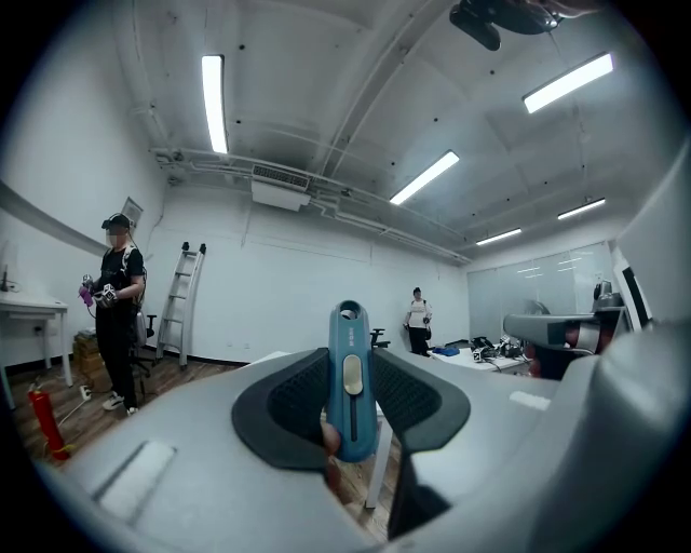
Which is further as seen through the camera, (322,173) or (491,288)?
(491,288)

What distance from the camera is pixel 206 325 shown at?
5948mm

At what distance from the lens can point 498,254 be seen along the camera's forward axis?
904.6 centimetres

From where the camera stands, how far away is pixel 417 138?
4.88 m

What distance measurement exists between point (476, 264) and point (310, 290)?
38.830 feet

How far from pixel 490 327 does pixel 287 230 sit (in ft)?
46.21

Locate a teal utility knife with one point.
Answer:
[351, 381]

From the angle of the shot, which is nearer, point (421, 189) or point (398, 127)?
point (398, 127)

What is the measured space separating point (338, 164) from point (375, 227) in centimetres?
346.5

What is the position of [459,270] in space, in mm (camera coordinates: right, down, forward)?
(8672, -680, 11704)

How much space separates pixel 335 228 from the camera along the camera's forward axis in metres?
8.58

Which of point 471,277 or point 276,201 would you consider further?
point 471,277

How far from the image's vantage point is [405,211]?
870.5 cm

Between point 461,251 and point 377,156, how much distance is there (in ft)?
31.77

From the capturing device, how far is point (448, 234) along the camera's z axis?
410.94 inches

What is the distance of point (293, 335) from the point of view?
722.0 cm

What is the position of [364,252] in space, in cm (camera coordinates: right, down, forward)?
(80.1, -148.1, 896.8)

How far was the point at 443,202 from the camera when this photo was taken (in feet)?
26.81
